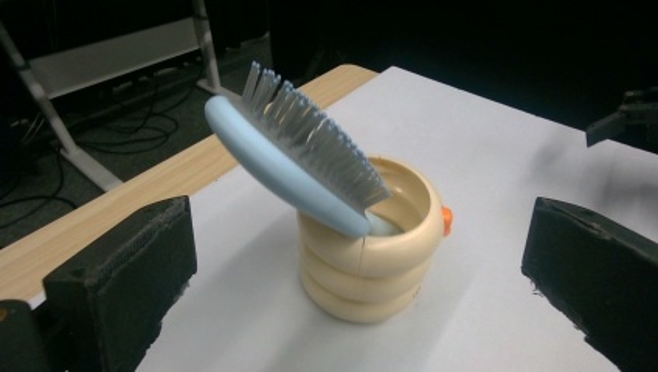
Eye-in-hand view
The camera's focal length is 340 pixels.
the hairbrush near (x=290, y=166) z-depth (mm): 127
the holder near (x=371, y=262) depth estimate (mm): 206
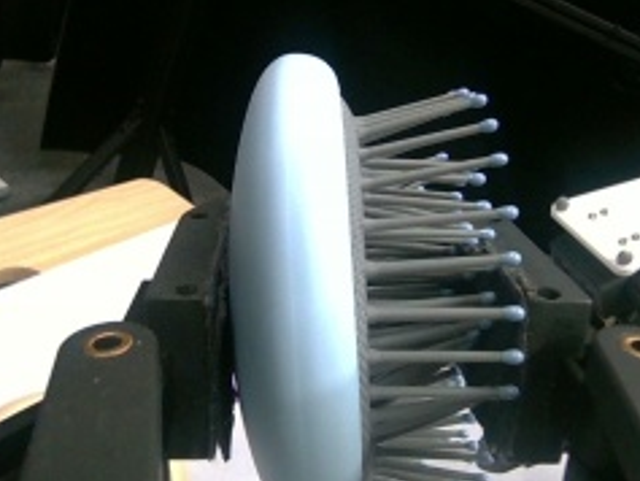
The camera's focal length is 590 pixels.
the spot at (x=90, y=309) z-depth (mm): 457
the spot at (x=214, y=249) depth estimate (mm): 89
